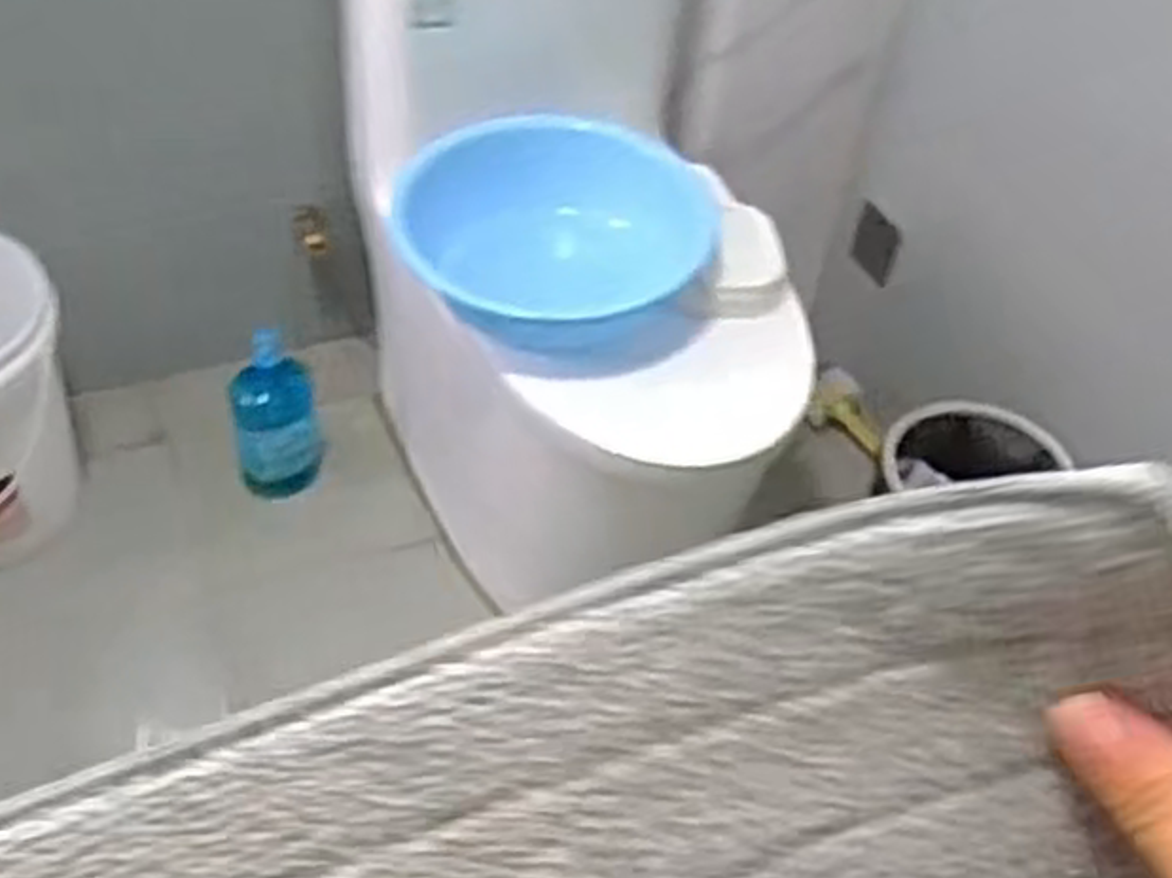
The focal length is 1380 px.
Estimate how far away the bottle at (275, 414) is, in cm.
170.1
